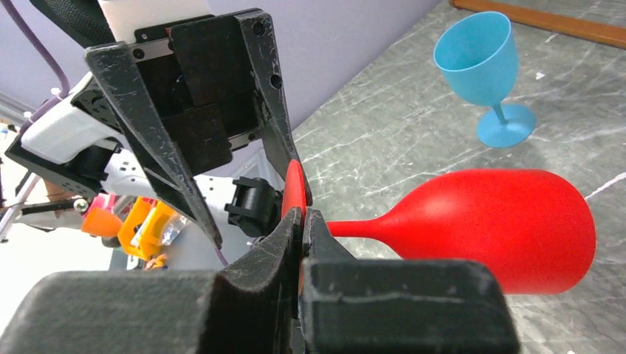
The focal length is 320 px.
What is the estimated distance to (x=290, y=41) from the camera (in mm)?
674

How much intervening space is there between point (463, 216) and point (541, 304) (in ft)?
0.839

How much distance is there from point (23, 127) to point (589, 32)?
2.467ft

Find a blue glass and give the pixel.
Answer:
(480,66)

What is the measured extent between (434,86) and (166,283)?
0.613 metres

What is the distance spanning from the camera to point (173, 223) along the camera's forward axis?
0.909 m

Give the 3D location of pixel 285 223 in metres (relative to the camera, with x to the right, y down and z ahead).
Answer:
(-0.013, 0.018, 0.125)

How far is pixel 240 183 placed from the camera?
1.731ft

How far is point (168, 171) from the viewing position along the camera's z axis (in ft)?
0.581

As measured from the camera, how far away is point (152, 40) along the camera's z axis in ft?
0.587

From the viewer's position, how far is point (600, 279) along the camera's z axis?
1.039 feet

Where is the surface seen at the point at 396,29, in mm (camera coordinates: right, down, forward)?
(174, -328, 716)

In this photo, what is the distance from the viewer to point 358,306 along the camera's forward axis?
0.032 metres

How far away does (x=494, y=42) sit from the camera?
0.377 metres

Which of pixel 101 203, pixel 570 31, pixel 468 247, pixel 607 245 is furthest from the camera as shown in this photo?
pixel 101 203

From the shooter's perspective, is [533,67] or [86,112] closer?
[86,112]

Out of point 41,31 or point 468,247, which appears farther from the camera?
point 41,31

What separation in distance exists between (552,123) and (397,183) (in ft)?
0.738

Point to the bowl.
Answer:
(503, 228)
